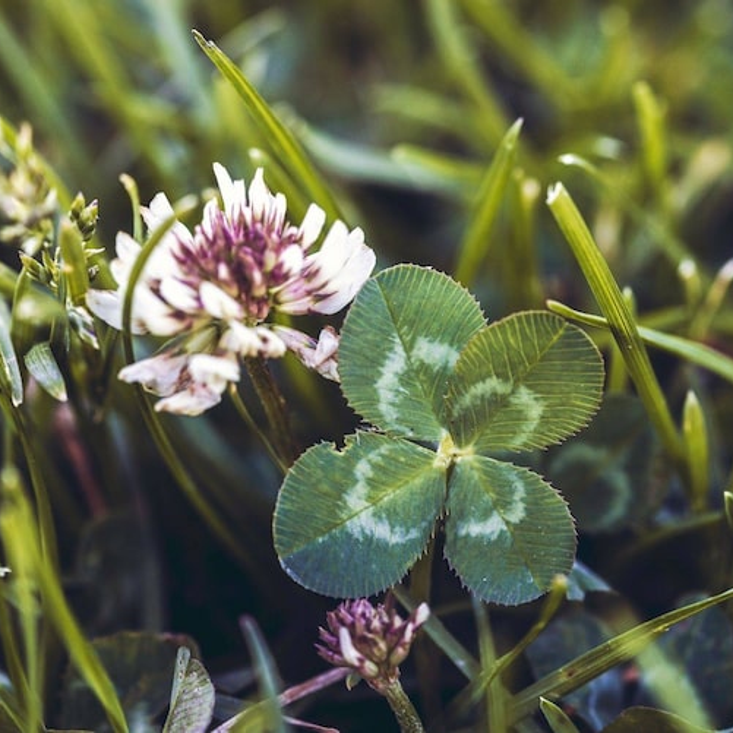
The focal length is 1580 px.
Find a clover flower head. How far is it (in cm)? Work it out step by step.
Position in the image: (230, 290)
Edges: (113, 325), (362, 234)
Apparent size = √((362 - 113)² + (325 - 234)²) = 265 px
Physical size ≈ 2.1 cm
Distance from the camera = focal length · physical size / apparent size = 1580 · 2.1 / 265 = 12.5 cm
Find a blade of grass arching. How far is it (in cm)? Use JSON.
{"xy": [675, 616], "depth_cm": 12.8}
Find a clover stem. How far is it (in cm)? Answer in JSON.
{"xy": [272, 408], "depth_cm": 13.3}
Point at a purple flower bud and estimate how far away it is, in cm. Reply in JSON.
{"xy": [370, 640], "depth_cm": 12.2}
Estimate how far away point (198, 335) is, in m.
0.12
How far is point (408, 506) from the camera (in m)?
0.13
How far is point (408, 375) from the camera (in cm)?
13.5
